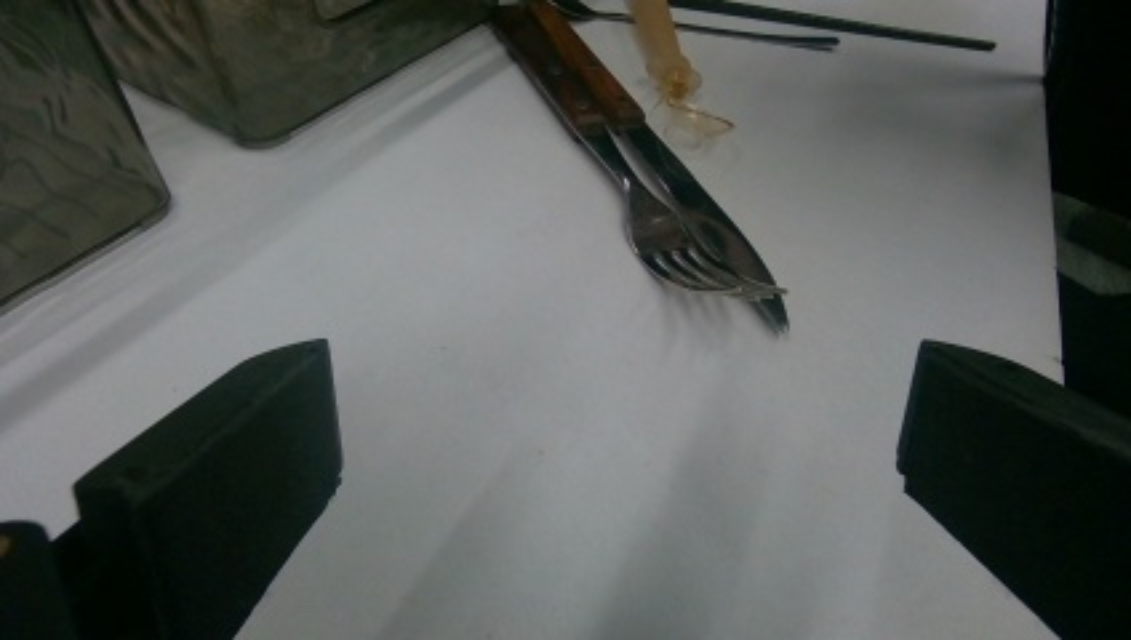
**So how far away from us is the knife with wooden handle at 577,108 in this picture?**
22.7 centimetres

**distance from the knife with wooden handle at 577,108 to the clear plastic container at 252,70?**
11.3 centimetres

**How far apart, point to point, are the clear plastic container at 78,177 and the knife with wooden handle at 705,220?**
18.1 centimetres

